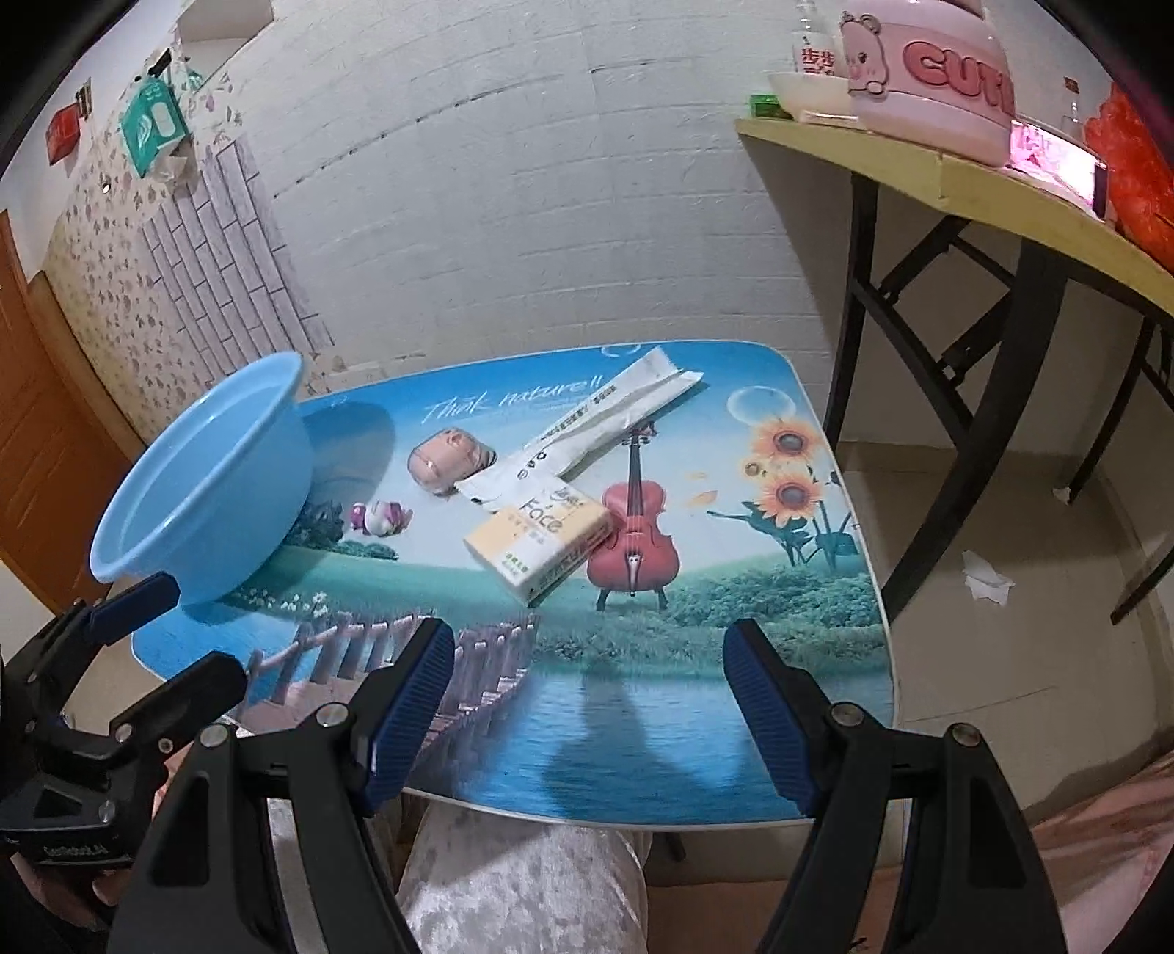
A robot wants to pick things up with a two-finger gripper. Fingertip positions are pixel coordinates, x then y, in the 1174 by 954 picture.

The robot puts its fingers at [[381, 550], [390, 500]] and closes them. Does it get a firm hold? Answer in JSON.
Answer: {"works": true}

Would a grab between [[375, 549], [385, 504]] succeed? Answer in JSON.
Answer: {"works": true}

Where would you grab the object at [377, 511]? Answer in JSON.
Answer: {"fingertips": [[371, 558], [390, 497]]}

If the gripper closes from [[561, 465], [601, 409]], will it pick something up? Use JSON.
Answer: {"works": false, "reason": "too_narrow"}

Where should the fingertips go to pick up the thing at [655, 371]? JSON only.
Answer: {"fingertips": [[514, 432], [610, 476]]}

